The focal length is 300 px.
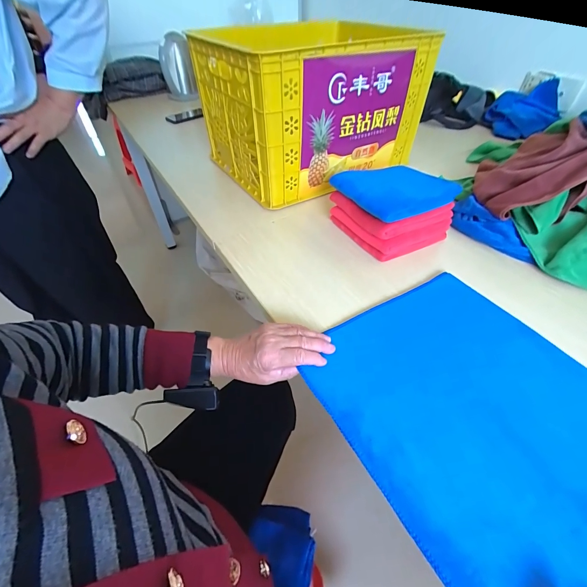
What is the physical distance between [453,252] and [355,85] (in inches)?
15.97

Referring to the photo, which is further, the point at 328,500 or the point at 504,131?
the point at 504,131

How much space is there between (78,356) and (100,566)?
0.251 metres

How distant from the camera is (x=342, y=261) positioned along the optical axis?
1.887ft

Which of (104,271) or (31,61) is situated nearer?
(31,61)

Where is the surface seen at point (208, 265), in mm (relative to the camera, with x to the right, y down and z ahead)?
(-438, -142, 1543)

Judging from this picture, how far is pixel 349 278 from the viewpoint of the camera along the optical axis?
1.760ft

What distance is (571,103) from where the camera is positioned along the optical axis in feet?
3.613

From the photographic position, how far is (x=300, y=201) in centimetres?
72.4

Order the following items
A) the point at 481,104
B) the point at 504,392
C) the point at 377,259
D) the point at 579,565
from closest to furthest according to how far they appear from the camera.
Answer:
the point at 579,565
the point at 504,392
the point at 377,259
the point at 481,104

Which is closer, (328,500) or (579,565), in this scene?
(579,565)

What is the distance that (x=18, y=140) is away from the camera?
0.653m

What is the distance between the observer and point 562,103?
111.5cm

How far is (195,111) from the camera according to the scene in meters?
1.380

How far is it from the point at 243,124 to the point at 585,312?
71.1 centimetres

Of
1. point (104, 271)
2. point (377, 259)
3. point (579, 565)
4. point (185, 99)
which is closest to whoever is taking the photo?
point (579, 565)

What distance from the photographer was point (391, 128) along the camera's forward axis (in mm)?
778

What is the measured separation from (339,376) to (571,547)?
25.2cm

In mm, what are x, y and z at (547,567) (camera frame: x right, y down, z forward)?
(217, 234, 257)

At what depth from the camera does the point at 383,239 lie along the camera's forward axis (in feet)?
1.732

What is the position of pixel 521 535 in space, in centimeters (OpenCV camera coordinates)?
(20.6, 21.8, 27.2)

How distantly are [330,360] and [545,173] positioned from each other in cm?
56.6

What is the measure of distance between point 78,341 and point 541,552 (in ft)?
1.647
